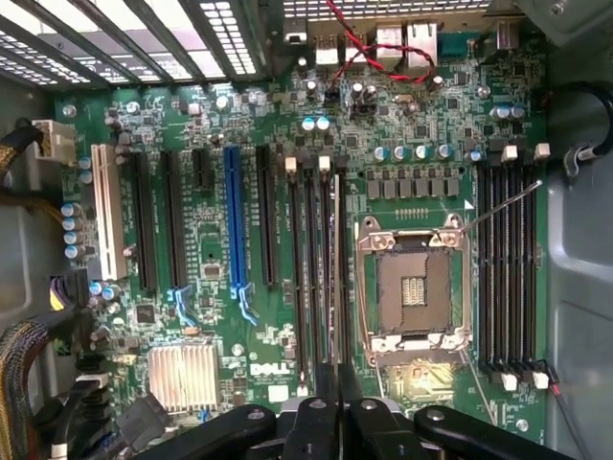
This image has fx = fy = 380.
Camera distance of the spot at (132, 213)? 252 millimeters
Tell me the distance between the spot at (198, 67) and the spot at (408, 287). 193 millimeters
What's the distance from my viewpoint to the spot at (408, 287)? 256 millimeters
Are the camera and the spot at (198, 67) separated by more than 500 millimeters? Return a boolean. false
